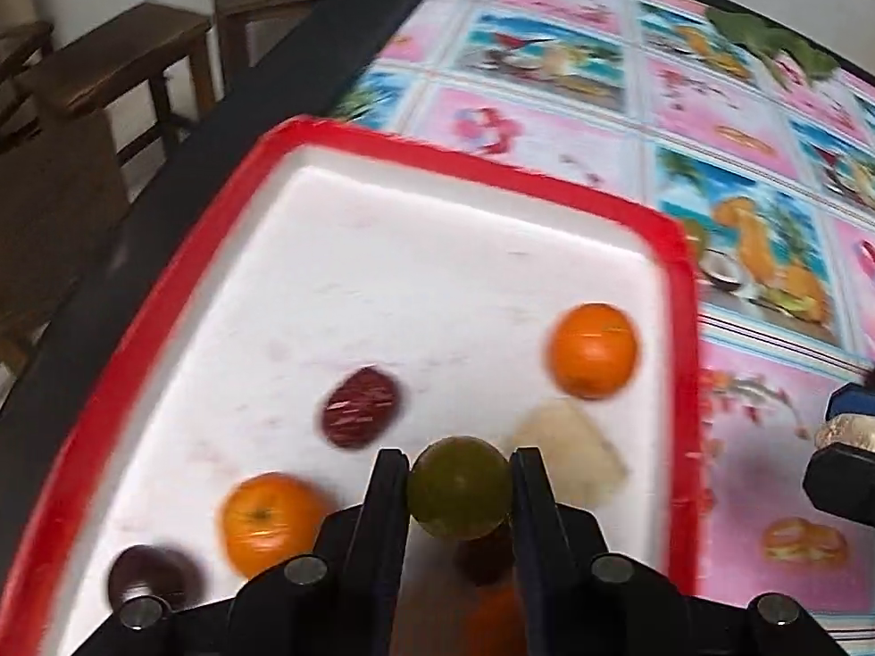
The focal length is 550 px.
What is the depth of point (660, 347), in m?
0.236
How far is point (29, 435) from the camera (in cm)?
17.0
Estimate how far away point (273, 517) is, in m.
0.143
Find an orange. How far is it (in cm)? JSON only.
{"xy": [595, 340], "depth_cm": 19.8}
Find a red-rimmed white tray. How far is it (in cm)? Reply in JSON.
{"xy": [347, 248], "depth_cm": 24.3}
